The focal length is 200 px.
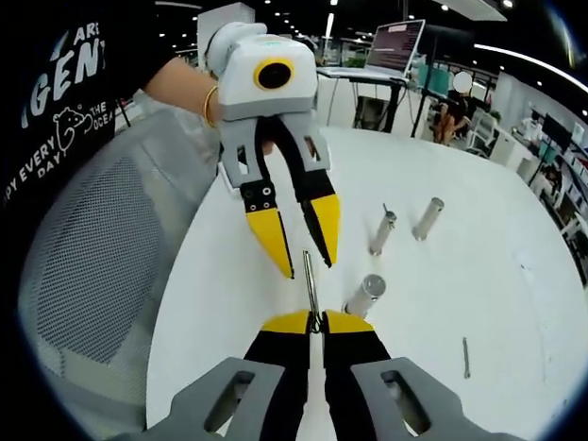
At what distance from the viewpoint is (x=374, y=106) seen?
76.03 inches

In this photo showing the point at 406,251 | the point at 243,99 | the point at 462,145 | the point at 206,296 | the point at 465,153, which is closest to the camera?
the point at 243,99

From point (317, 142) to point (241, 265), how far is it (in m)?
0.155

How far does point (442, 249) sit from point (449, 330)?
12.0cm

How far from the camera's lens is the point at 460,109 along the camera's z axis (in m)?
1.333

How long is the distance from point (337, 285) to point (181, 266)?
18.7cm

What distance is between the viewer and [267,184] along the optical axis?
13.0 centimetres

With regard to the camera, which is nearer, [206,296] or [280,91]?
[280,91]

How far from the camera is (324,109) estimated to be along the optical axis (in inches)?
71.51

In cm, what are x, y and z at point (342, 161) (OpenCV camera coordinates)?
(9.5, -11.7, 37.8)

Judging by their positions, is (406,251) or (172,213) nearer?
(406,251)

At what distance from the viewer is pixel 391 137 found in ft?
1.617

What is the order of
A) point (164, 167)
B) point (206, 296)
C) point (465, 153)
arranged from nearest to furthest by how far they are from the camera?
point (206, 296)
point (164, 167)
point (465, 153)

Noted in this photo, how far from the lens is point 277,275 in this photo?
0.212 m

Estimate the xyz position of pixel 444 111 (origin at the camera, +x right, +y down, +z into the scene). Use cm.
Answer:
(161.2, -120.6, 148.0)

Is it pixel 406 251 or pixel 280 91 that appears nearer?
pixel 280 91

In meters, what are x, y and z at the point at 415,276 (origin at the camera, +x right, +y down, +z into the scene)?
(0.145, 0.067, 0.202)

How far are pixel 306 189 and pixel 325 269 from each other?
0.371 feet

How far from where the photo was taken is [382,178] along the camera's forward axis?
341mm

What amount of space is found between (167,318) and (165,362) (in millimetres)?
51

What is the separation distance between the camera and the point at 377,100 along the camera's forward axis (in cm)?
184.6

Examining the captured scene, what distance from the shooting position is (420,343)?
145 mm

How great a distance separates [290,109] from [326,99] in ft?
6.491
